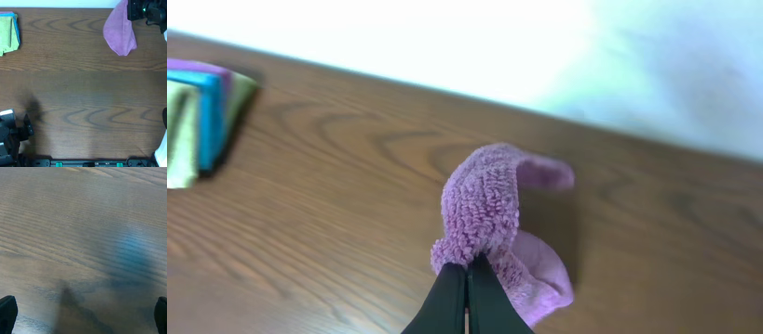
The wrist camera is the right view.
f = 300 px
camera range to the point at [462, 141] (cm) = 45.5
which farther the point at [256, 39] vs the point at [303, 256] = point at [256, 39]
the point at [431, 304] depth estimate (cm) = 6.5
